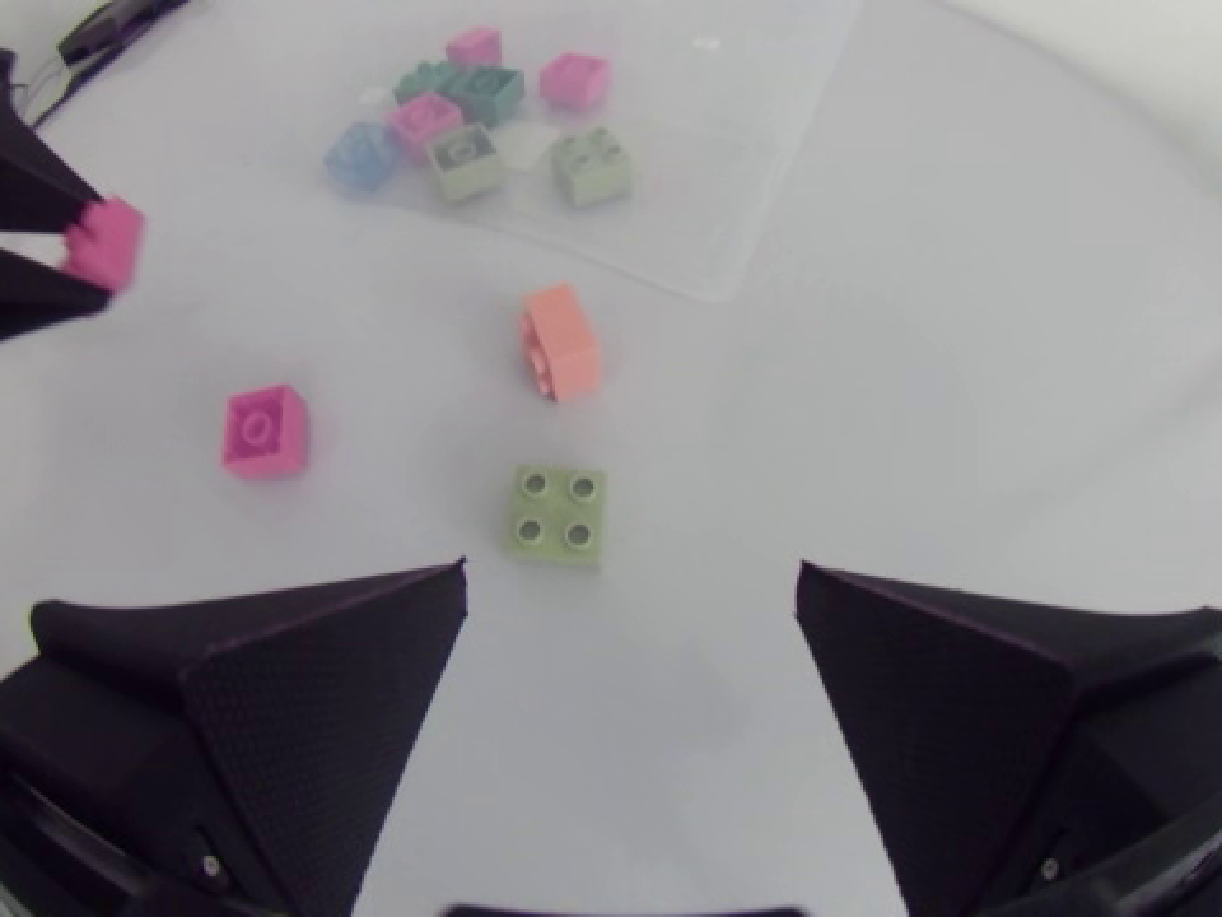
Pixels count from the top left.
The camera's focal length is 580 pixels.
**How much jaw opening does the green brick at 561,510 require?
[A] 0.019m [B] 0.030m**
B

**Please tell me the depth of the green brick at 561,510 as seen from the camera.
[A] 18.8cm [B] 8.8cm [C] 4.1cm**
A

